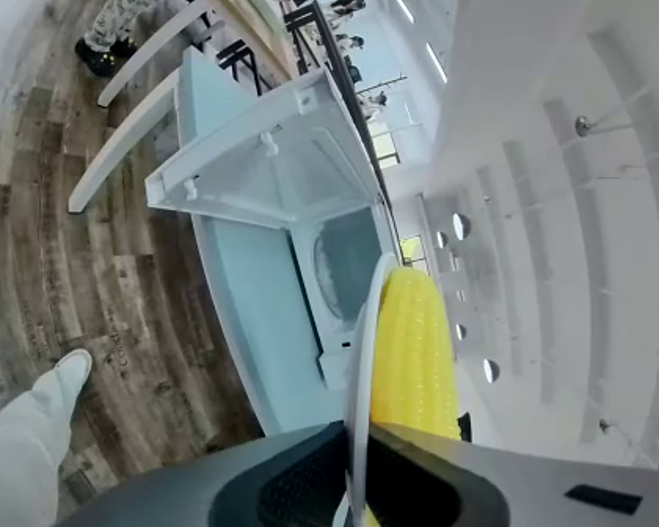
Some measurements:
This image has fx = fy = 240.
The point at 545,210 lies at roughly 3.319 m from the camera.
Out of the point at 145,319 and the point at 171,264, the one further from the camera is the point at 171,264.
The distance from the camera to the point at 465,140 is 4.090 m.
